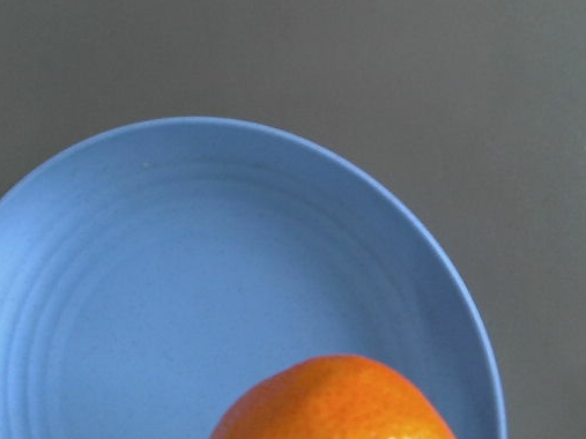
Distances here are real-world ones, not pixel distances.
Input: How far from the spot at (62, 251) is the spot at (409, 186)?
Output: About 15.0 centimetres
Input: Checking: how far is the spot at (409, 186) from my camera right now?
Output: About 21.7 centimetres
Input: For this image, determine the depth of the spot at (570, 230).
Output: About 20.8 centimetres
